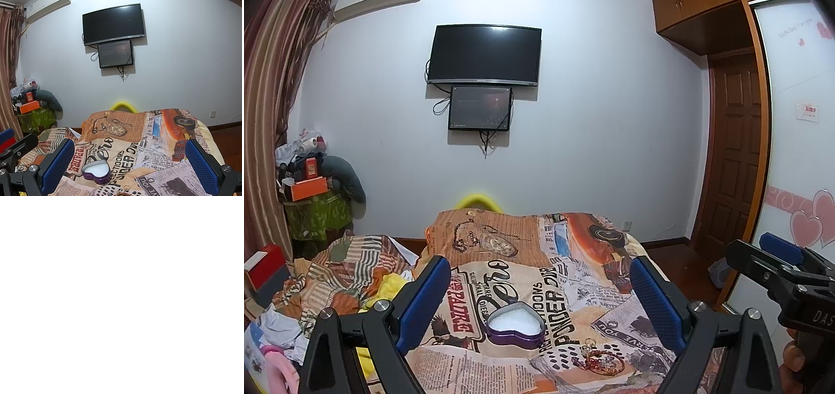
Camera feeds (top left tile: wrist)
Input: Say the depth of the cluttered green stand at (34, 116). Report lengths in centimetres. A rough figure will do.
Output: approx. 139 centimetres
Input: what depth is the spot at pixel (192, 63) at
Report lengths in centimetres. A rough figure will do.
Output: approx. 137 centimetres
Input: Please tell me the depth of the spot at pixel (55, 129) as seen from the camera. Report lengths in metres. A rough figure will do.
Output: approx. 1.17 metres
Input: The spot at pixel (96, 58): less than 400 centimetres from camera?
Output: yes
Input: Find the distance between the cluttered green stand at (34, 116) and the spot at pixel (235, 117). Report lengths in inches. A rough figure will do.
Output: approx. 110 inches
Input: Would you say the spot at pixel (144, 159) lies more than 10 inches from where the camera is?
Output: yes
